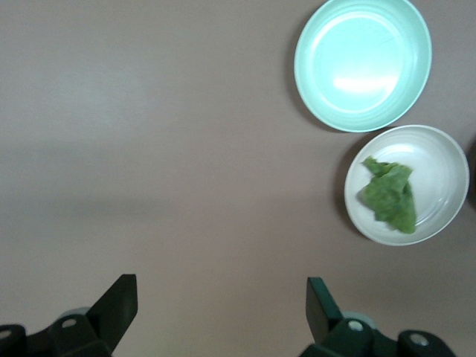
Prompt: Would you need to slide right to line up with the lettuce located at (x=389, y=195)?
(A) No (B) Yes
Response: (B) Yes

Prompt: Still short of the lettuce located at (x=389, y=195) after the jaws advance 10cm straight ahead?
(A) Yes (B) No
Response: (A) Yes

